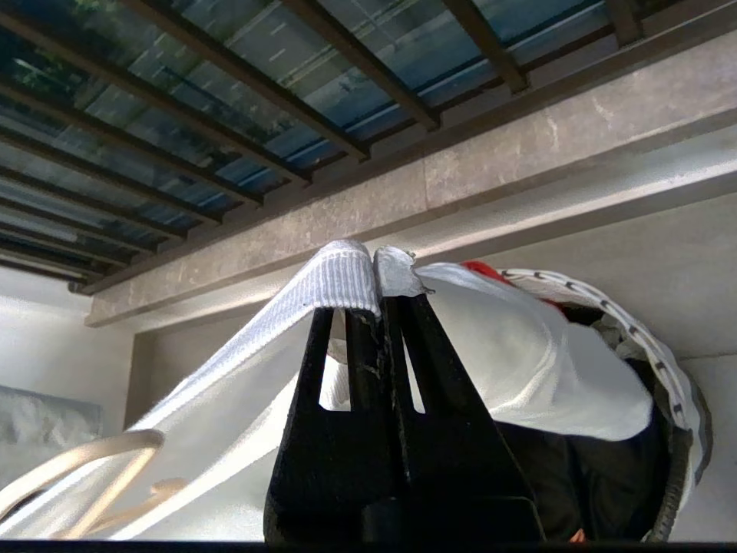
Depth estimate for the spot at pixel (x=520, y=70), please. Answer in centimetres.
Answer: approx. 67.7 cm
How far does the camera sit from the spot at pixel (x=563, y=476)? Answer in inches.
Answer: approx. 22.1 in
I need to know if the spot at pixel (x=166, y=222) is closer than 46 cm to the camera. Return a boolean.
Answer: false
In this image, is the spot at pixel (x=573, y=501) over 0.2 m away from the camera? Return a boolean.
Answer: true
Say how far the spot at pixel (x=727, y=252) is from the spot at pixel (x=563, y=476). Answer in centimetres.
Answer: approx. 47.0 cm
